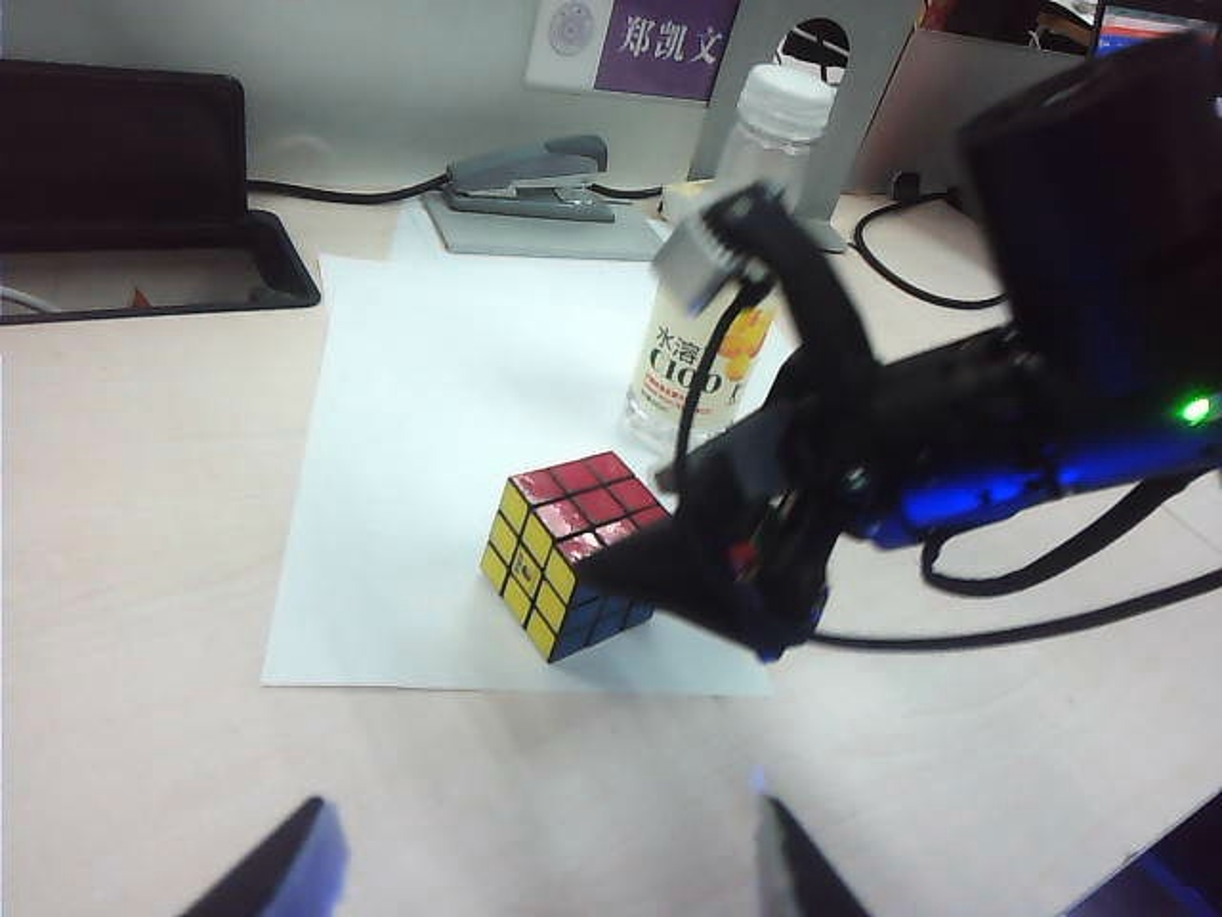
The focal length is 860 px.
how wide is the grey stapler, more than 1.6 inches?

Yes

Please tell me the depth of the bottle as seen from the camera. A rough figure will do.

About 15 inches

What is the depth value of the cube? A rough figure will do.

About 14 inches

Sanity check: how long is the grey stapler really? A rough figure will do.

About 4 inches

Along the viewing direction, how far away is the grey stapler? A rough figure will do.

About 26 inches

